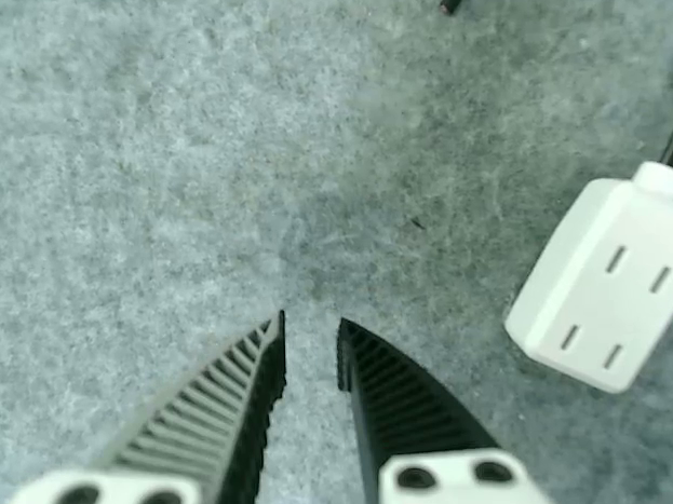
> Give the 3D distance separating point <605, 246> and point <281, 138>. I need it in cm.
7.7 cm
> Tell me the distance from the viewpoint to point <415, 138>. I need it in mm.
121 mm
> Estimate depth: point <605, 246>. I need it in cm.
10.6 cm
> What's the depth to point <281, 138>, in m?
0.121 m
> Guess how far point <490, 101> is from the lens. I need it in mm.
119 mm
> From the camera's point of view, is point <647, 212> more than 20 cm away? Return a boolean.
false
